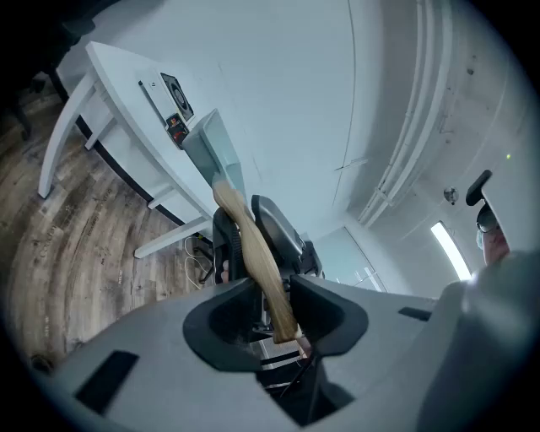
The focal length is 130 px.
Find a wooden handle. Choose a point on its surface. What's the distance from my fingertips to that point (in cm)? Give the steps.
Where the fingertips would meet: at (279, 273), depth ≈ 11.0 cm
Wooden handle: at (259, 261), depth ≈ 10.2 cm
Ahead = object depth − fingertip depth = 10.2 − 11.0 = -0.8 cm
Right of the fingertips ≈ -1.7 cm
Down from the fingertips ≈ -1.4 cm
Straight-line distance = √(ahead² + right² + down²) = √((-0.8)² + (-1.7)² + (-1.4)²) = 2.3 cm
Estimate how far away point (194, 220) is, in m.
0.621
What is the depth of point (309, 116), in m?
0.896
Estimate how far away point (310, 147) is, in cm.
113.3
